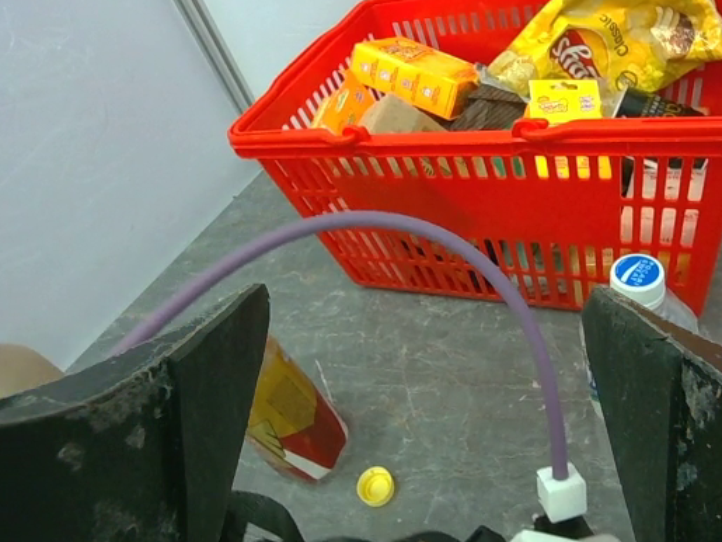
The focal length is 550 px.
Input: What forward advance puts the fingertips level with the white cap near [638, 274] in cm? Roughly is fine.
Output: 10
Input: What forward advance puts the fingertips level with the yellow cap near [376, 483] in cm? Roughly is fine.
Output: 5
Input: In this picture, the white cap near [638, 274] is left of the gripper or right?
Output: right
Input: In order to align with the yellow cap near [376, 483], should the arm translate left or right?
Output: left
